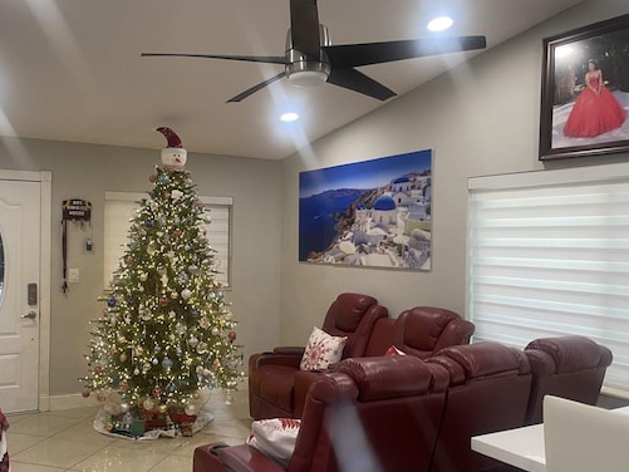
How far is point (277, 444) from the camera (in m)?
2.250
